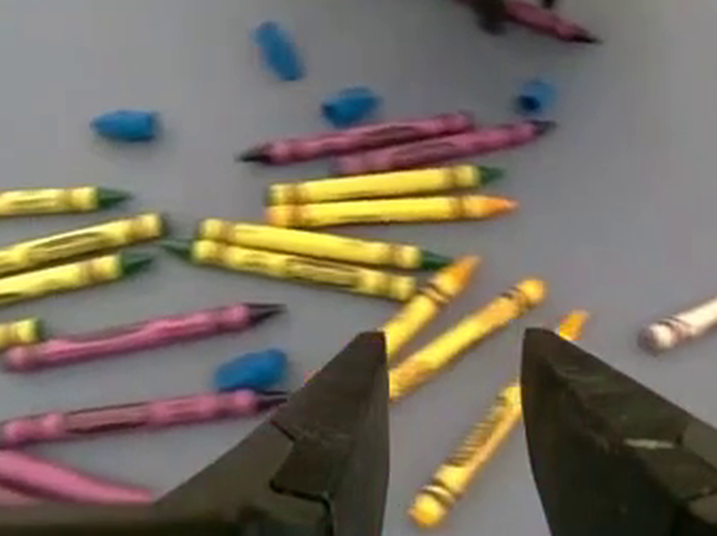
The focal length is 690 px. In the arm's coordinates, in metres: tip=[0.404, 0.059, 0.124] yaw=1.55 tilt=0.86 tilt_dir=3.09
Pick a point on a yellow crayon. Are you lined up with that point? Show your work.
Yellow crayon: pixel (439, 494)
Where the gripper would land, going straight down: (411, 502)
Offset right in the image ~ 0.008 m
Offset up in the image ~ 0.002 m
Image right, in the arm's axes = (cos(yaw), sin(yaw)) = (cos(1.55), sin(1.55)) = (0.021, 1.000)
Image up, in the arm's axes = (-sin(yaw), cos(yaw)) = (-1.000, 0.021)
Move = offset right * image right + offset up * image up = 0.008 * (0.021, 1.000) + 0.002 * (-1.000, 0.021) = (-0.002, 0.008) m
New position = tip + move = (0.404, 0.059) + (-0.002, 0.008) = (0.402, 0.067) m
Distance to move = sqrt((-0.002)**2 + 0.008**2) = 0.008 m
Lined up (within 0.02 m)? 0.008 < 0.02, so yes
